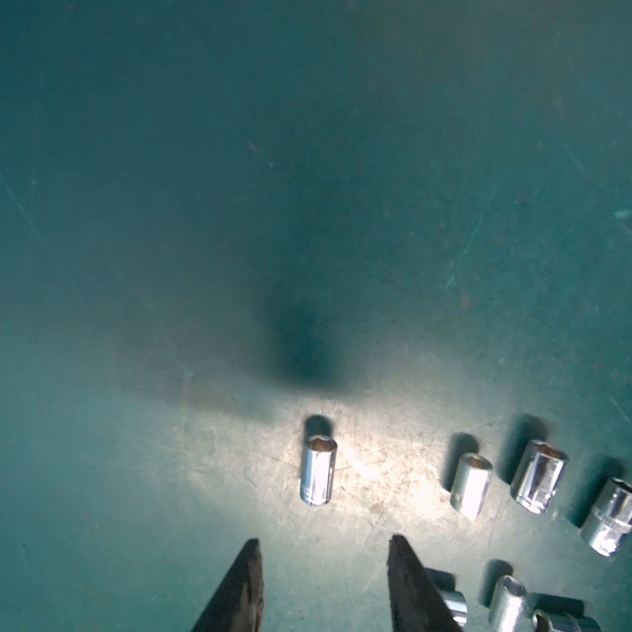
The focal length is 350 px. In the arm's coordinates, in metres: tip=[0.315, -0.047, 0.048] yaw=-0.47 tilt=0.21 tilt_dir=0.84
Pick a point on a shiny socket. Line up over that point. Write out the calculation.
Shiny socket: pixel (318, 455)
Going straight down, the gripper lands at: (323, 466)
Gap right in the picture ≈ -0.001 m
Gap up in the picture ≈ 0.004 m
Picture right, in the arm's axes = (cos(yaw), sin(yaw)) = (cos(-0.47), sin(-0.47)) = (0.892, -0.453)
Picture up, in the arm's axes = (-sin(yaw), cos(yaw)) = (0.453, 0.892)
Move = gap right × picture right + gap up × picture up = -0.001 × (0.892, -0.453) + 0.004 × (0.453, 0.892) = (0.001, 0.004) m
Target = tip + move = (0.315, -0.047) + (0.001, 0.004) = (0.316, -0.043) m
Length of the move = √(0.001² + 0.004²) = 0.004 m
Already lined up (within 0.02 m)? 0.004 < 0.02, so yes
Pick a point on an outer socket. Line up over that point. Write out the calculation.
Outer socket: pixel (536, 477)
Going straight down, the gripper lands at: (323, 466)
Gap right in the picture ≈ 0.075 m
Gap up in the picture ≈ -0.007 m
Picture right, in the arm's axes = (cos(yaw), sin(yaw)) = (cos(-0.47), sin(-0.47)) = (0.892, -0.453)
Picture up, in the arm's axes = (-sin(yaw), cos(yaw)) = (0.453, 0.892)
Move = gap right × picture right + gap up × picture up = 0.075 × (0.892, -0.453) + (-0.007) × (0.453, 0.892) = (0.064, -0.040) m
Target = tip + move = (0.315, -0.047) + (0.064, -0.040) = (0.379, -0.087) m
Length of the move = √(0.064² + (-0.040)²) = 0.075 m
Already lined up (within 0.02 m)? 0.075 ≥ 0.02, so no
